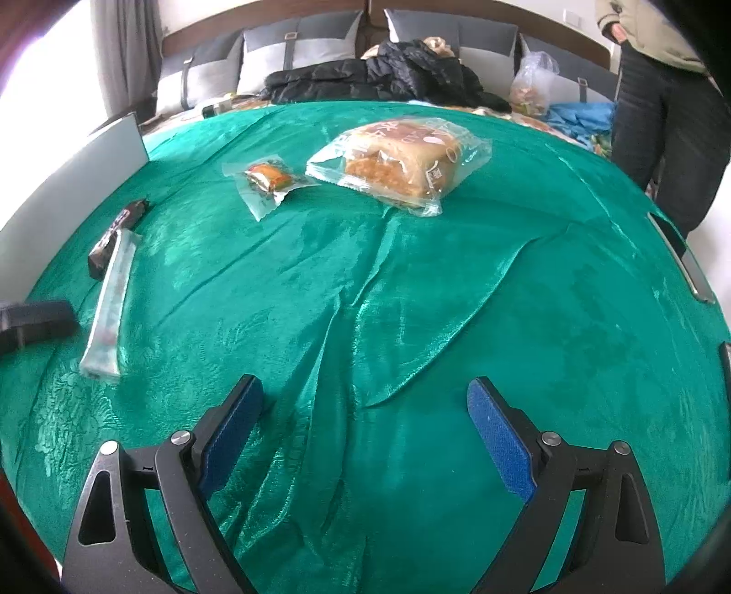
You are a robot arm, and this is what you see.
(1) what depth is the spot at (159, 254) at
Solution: ~17.3 centimeters
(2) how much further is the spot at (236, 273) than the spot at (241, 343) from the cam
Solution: ~2.8 centimeters
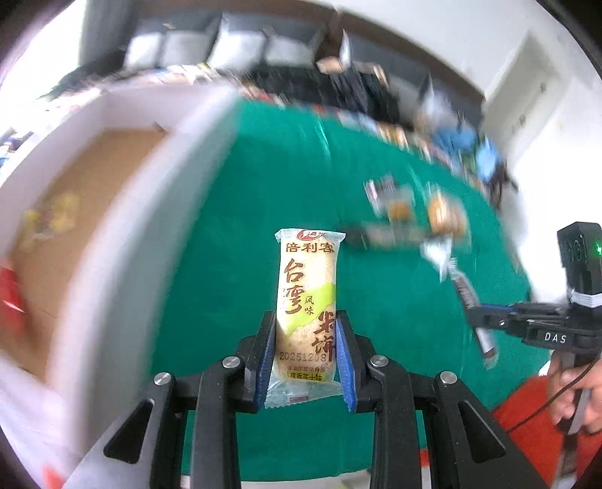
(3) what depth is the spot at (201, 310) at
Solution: ~19.1 centimeters
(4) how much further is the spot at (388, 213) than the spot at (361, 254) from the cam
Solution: ~6.2 centimeters
